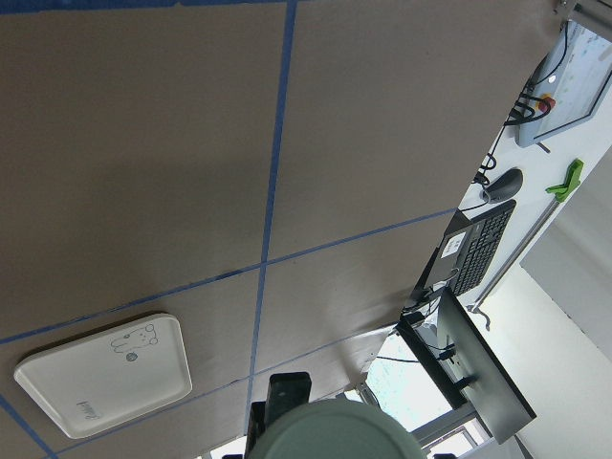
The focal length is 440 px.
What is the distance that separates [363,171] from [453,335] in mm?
657

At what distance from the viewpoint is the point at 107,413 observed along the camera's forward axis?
0.799 meters

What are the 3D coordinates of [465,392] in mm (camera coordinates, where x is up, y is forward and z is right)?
(-432, 1189, 427)

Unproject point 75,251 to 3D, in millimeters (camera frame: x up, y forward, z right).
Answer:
(-23, 498, -259)

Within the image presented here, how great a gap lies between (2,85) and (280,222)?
362 mm

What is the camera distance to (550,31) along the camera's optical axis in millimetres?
591

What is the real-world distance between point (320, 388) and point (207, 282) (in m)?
0.744

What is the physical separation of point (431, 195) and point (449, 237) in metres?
0.284

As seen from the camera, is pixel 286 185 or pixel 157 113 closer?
pixel 157 113

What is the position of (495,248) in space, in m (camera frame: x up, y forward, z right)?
(-0.050, 1.326, 0.567)

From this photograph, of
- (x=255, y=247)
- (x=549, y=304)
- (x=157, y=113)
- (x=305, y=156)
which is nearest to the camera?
(x=157, y=113)

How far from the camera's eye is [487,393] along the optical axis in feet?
3.458

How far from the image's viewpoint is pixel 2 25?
1.037 ft

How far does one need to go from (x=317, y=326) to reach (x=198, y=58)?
2.177 feet

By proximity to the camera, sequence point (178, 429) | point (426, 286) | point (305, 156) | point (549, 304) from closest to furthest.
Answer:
point (305, 156) → point (178, 429) → point (426, 286) → point (549, 304)

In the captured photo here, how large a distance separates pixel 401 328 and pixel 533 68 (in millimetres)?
820

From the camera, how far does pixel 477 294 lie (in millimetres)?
1638

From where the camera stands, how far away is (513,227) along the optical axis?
51.47 inches

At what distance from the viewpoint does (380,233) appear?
2.562 feet

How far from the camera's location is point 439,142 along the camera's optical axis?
663 millimetres

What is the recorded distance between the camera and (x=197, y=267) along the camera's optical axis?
616 mm

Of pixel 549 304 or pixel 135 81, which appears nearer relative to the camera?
pixel 135 81

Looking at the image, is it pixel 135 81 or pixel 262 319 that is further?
pixel 262 319
